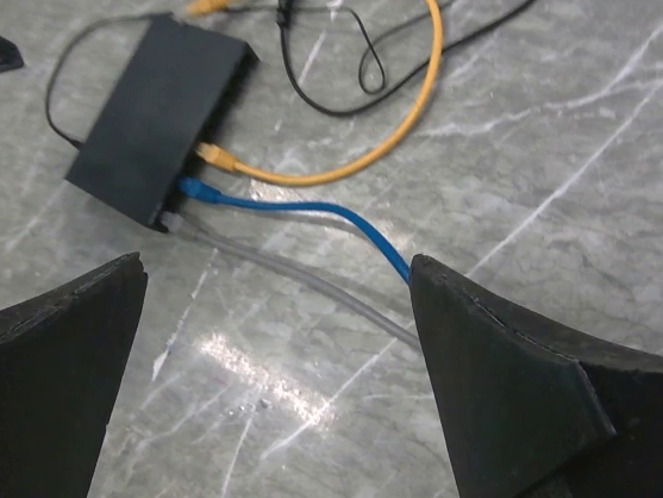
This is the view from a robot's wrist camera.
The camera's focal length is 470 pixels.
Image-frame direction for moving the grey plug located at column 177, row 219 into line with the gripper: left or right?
right
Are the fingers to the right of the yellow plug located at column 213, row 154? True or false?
true
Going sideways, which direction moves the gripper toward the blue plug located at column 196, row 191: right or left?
left
